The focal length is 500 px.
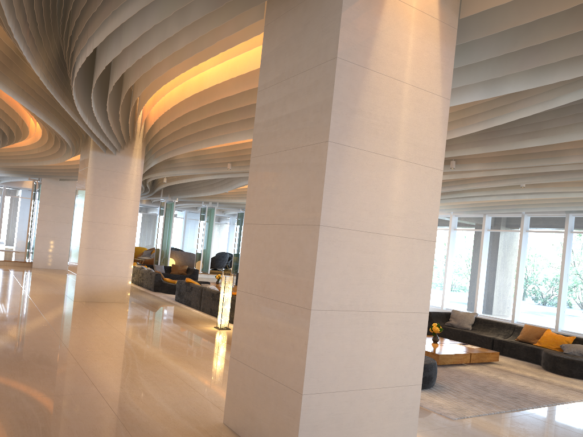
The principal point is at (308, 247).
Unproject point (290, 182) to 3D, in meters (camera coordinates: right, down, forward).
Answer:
(-0.15, -0.53, 4.12)

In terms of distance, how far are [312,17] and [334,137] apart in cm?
109

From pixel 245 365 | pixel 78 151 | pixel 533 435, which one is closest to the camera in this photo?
pixel 245 365

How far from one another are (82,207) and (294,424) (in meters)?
9.81

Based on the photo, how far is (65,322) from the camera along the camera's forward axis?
891 cm

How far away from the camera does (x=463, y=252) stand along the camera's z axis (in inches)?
679

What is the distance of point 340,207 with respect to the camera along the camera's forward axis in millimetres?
3811

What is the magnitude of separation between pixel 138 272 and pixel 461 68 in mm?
13803

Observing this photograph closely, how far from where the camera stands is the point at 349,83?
3.80m

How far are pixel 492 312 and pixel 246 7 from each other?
45.6 feet

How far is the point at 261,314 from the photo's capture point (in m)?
4.31

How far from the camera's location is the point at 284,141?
425 cm

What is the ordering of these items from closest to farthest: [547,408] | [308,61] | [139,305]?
[308,61]
[547,408]
[139,305]

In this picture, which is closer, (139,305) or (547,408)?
(547,408)

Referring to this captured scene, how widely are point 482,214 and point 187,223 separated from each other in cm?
1948

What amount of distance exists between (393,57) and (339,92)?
2.11 ft

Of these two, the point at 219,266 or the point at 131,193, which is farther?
the point at 219,266

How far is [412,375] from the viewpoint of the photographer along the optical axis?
4.32 metres

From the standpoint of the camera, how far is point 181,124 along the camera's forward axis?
9434 millimetres

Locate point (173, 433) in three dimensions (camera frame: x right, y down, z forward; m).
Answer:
(-1.16, 1.60, 4.35)

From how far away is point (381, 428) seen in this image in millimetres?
4153

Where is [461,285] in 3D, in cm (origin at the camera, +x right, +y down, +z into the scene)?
(519, 131, 1720)

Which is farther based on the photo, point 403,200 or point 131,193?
point 131,193
